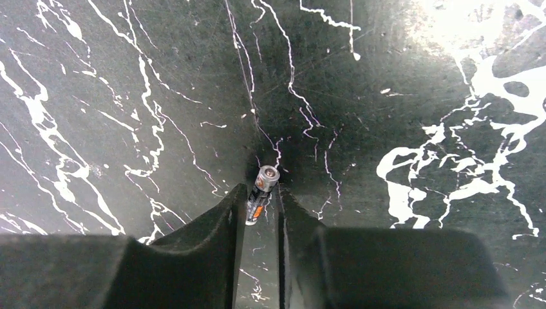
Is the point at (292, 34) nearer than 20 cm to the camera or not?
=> yes
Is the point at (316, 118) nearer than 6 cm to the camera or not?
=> no
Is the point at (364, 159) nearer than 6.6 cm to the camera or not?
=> no
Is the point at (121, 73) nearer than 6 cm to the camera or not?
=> no
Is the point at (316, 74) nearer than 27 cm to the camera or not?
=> yes
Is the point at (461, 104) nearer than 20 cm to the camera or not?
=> yes
